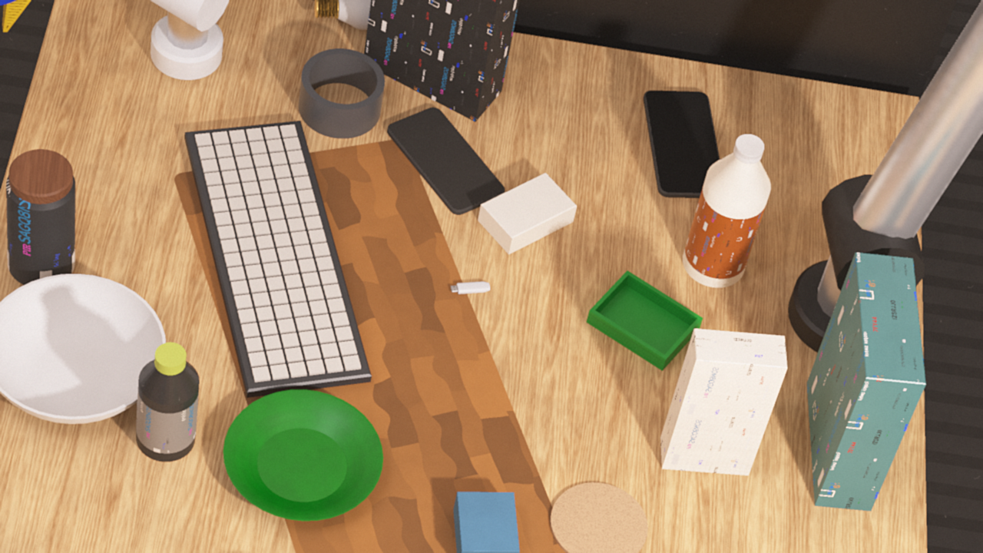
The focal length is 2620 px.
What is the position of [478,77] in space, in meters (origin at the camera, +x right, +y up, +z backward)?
(-0.014, 0.221, -2.899)

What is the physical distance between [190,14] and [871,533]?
0.92m

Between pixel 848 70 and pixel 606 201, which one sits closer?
pixel 606 201

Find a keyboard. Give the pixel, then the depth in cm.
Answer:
(276, 259), 276.7 cm

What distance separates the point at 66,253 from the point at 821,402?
0.79m

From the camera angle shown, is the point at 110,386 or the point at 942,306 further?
the point at 942,306

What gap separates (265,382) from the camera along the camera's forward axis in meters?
2.67

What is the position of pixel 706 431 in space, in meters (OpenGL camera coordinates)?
(0.217, -0.156, -2.630)

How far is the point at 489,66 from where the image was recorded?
2894 mm

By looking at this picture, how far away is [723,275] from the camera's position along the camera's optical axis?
2829 millimetres

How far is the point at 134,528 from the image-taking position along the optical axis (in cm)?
255.3

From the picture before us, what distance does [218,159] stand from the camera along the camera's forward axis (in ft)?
9.35

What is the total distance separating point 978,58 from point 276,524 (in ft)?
2.68

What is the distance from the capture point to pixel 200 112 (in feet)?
9.54

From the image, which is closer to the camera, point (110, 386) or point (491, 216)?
point (110, 386)

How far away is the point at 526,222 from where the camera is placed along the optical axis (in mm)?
2829

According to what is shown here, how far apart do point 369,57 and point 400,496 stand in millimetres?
560

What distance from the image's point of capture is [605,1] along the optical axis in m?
3.04
